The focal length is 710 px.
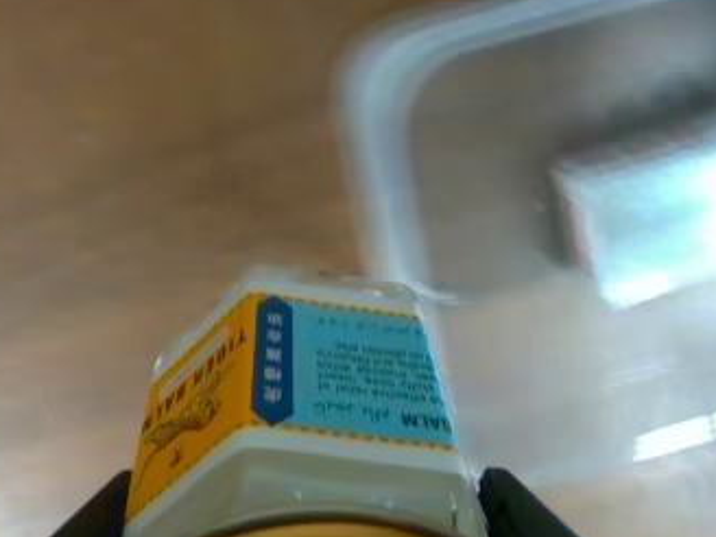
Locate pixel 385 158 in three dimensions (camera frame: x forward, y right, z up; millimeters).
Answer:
(268, 10, 42)

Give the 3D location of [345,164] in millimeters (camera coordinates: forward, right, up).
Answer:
(266, -5, 39)

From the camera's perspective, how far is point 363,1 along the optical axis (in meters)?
0.248

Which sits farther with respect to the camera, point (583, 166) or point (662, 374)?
point (662, 374)

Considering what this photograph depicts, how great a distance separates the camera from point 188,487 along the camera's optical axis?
0.069 m

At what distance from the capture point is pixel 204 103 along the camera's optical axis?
250mm

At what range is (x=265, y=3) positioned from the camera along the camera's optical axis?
243mm

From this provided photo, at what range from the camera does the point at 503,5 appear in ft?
0.840

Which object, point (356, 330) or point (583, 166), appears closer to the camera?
point (356, 330)

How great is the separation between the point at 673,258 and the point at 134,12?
0.213m

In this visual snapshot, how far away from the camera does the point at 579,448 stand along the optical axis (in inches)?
13.05

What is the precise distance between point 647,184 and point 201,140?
160 millimetres

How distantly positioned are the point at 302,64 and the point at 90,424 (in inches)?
6.55

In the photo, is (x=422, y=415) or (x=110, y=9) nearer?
(x=422, y=415)

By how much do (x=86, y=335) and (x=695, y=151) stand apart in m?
0.239

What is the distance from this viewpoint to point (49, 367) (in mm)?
273

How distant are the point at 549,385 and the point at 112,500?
0.854ft

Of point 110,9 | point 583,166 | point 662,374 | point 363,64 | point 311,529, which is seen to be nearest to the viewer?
point 311,529

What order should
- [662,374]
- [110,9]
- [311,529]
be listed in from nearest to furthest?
1. [311,529]
2. [110,9]
3. [662,374]

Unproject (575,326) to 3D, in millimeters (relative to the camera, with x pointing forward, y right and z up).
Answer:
(307, 92, -25)

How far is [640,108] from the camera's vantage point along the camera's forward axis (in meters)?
0.278

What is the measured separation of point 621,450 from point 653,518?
0.047m

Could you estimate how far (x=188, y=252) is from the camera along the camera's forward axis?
0.267 m
